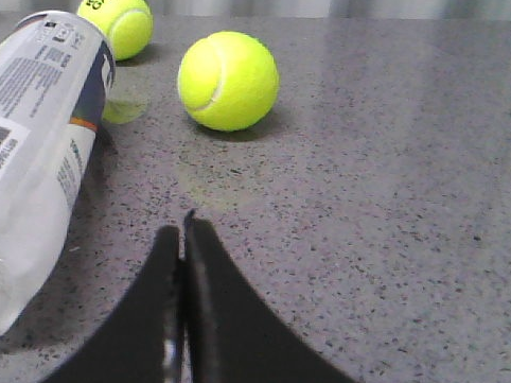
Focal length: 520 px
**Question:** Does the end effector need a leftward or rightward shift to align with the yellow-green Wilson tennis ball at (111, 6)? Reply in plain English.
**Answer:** With respect to the fingers, the yellow-green Wilson tennis ball at (111, 6) is located on the left.

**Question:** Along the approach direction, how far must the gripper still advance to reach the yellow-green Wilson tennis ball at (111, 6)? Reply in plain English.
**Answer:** Along where the gripper points, the separation between its tips and the yellow-green Wilson tennis ball at (111, 6) is 324mm.

